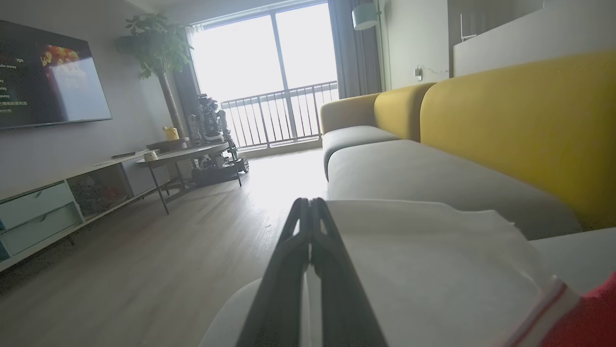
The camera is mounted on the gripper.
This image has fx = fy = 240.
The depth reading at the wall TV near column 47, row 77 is 1.75 meters.
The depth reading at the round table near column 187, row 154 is 1.98 meters.
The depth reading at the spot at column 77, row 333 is 0.88 meters.
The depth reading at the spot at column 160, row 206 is 2.24 meters.
